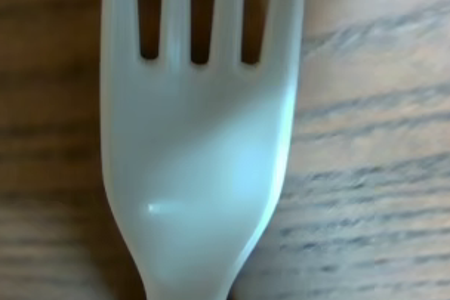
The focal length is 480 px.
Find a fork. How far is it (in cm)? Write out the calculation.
Location: (196, 201)
Opposite edges: (104, 182), (281, 187)
Size in the image = √((281 - 104)² + (187 - 182)²) = 177 px
Real size ≈ 2.6 cm
Distance = focal length · real size / size in the image = 480 · 2.6 / 177 = 7.1 cm
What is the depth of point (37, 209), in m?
0.08
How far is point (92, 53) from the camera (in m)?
0.06
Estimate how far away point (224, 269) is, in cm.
7.7
